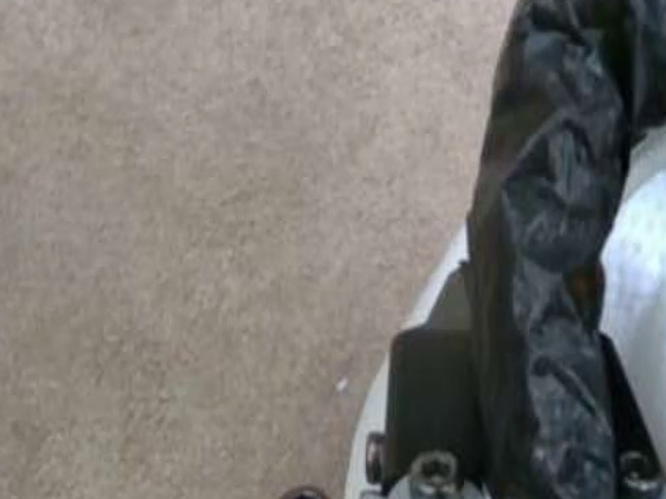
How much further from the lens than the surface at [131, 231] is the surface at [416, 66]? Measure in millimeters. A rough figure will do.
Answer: Approx. 108 millimeters
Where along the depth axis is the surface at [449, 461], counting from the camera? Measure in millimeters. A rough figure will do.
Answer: Approx. 90 millimeters
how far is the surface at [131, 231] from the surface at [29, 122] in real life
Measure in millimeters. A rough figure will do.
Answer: Approx. 76 millimeters
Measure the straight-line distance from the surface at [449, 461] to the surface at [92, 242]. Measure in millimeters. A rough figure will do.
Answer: Approx. 352 millimeters
